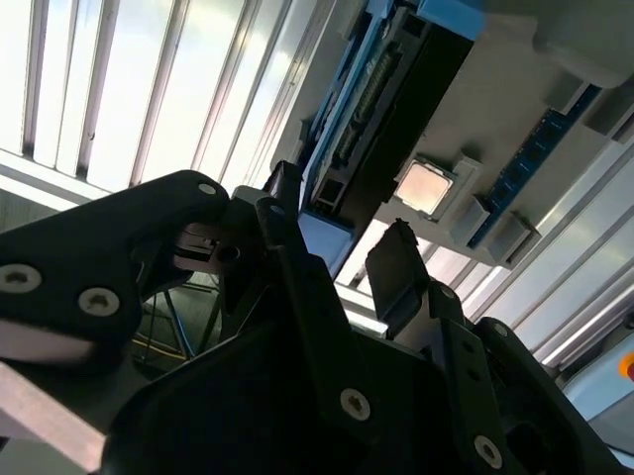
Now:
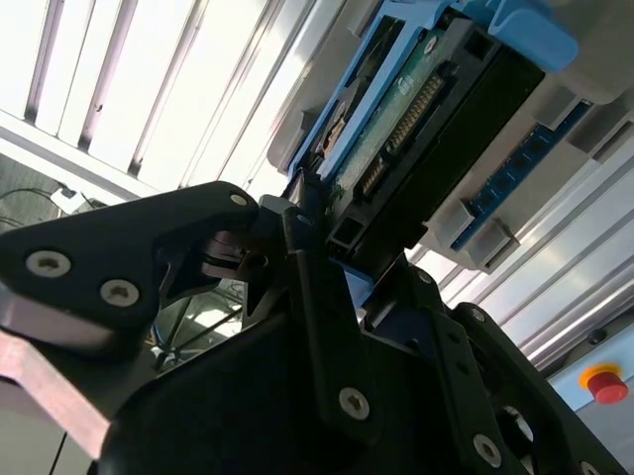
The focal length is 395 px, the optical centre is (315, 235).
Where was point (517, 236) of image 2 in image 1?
[538, 227]
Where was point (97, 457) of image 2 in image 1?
on the gripper
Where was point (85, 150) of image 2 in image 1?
[84, 179]
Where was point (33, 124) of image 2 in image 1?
[31, 159]
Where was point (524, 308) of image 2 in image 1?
[551, 299]
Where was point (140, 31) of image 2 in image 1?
[123, 54]
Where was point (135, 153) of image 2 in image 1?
[132, 177]
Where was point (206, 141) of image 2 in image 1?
[202, 158]
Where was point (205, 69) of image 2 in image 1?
[193, 86]
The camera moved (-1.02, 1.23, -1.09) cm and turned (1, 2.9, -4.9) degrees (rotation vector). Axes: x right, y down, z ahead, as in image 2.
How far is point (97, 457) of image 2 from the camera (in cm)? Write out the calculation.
Match in image 1: it moves with the camera, so can't triangulate
Estimated depth: about 5.5 cm
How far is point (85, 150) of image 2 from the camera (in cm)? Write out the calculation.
Match in image 1: (84, 179)
Lens distortion: small
With the camera's turn undone = (84, 179) rotated by (-1, -2.9, 4.9) degrees = (63, 163)
Shift in x = 63 - 85 = -22 px
Pixels from centre = 63 - 315 = -252 px
Depth = (focal length * move right - pixels from centre * move ahead) / shift = (395 * (-1.02) - (-252) * (-1.09)) / (-22) = (-402.9 - 274.68) / (-22) = -677.58 / (-22) = 30.8 cm
